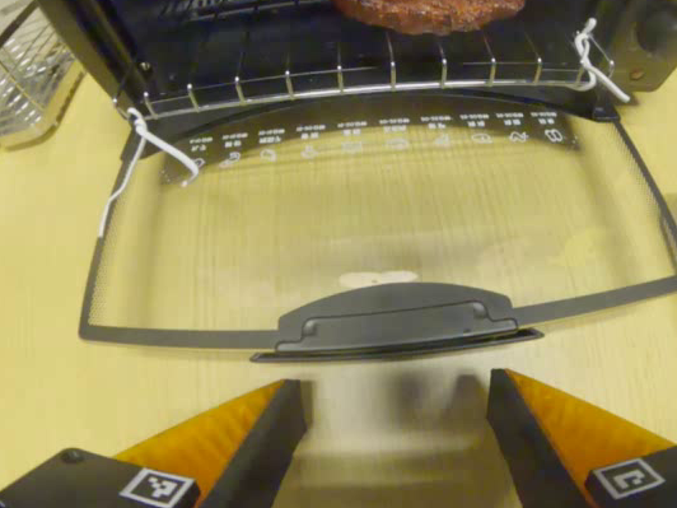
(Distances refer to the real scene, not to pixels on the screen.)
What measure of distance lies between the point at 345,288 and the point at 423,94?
13.3 centimetres

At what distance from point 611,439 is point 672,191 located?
186mm

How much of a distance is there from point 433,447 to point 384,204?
13.1 centimetres

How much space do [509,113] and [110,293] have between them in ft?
0.82

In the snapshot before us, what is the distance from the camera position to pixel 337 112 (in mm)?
217

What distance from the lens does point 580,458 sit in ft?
0.26

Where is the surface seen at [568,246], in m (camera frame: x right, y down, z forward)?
(0.110, -0.001, 0.174)

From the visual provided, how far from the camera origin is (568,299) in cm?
15.0

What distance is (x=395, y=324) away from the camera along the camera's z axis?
0.16 m

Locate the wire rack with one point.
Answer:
(344,70)

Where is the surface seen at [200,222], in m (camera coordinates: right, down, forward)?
(-0.072, -0.017, 0.204)

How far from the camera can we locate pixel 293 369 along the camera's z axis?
6.88 inches

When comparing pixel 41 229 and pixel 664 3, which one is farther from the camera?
pixel 41 229

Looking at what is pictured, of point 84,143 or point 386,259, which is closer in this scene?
point 386,259

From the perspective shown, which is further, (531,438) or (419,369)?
(419,369)

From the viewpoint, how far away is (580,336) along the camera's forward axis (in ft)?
0.53

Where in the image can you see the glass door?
[382,227]

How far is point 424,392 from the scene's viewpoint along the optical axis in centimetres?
16.3

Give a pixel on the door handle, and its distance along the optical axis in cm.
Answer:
(395, 325), 15.7 cm

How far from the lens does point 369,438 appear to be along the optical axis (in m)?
0.16
